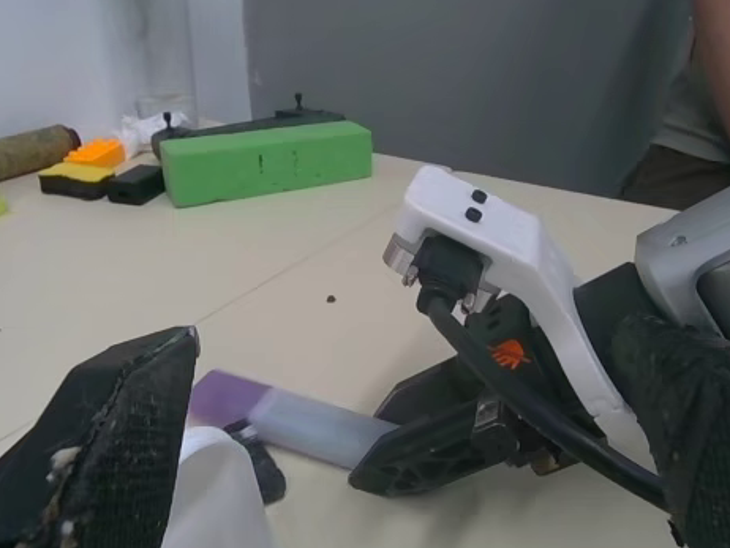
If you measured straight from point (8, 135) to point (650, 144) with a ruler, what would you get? 813 mm.
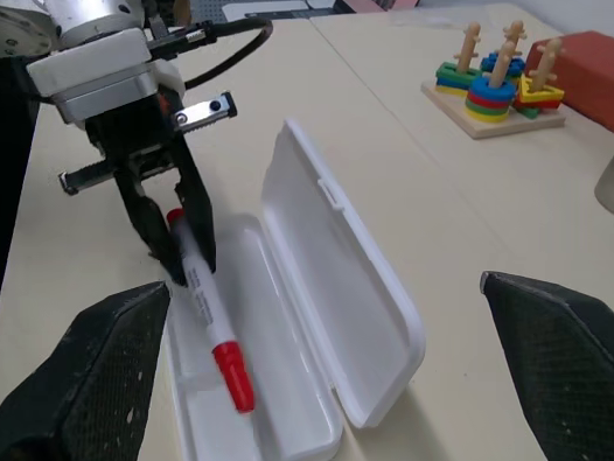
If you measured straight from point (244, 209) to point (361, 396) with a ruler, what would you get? 203 mm.
